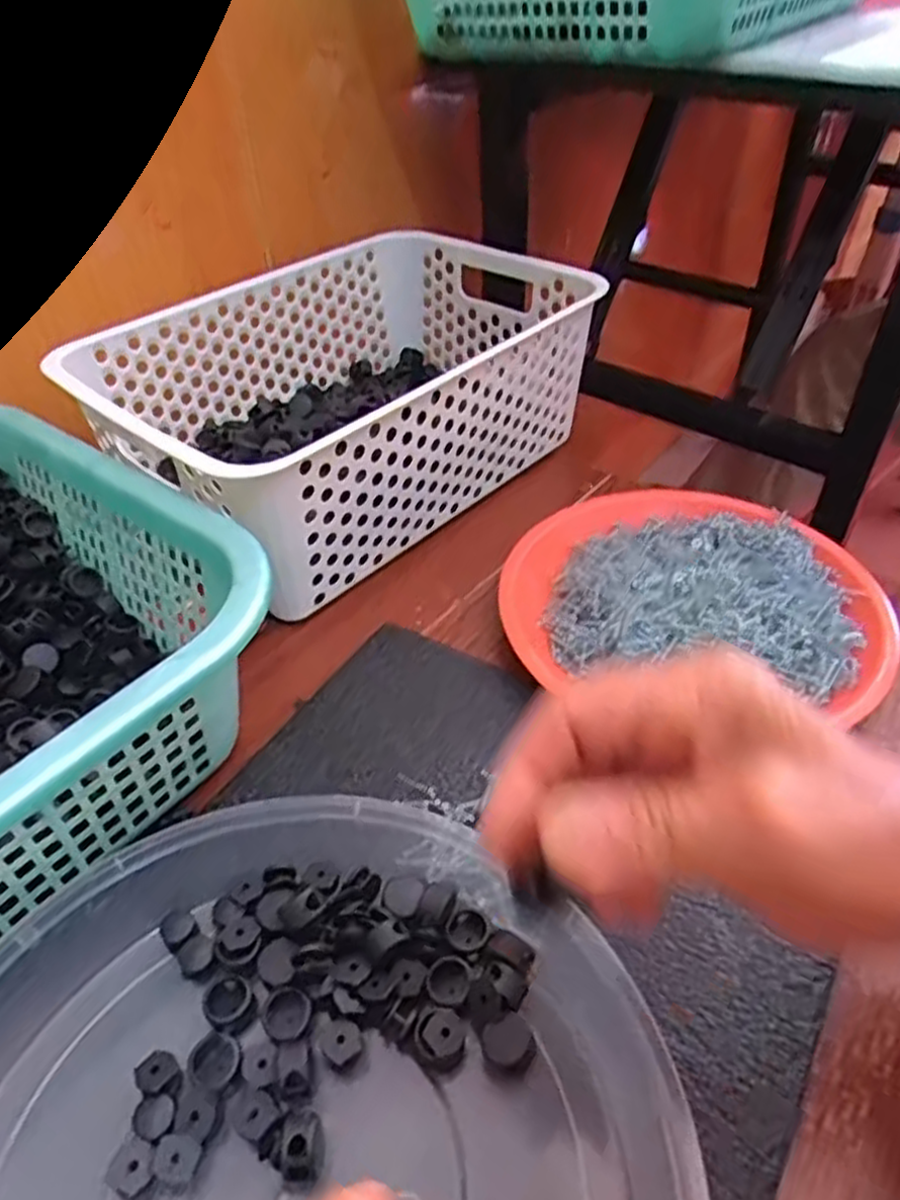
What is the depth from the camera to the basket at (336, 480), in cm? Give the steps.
Edge pixels: (40, 369), (606, 284)
Actual span across the line of sight ≈ 37.2 cm
Apparent span = √((606 - 40)² + (369 - 284)²) = 572 px
Focal length ≈ 770 px
Distance = focal length · actual span / apparent span = 770 · 37.2 / 572 = 50.1 cm
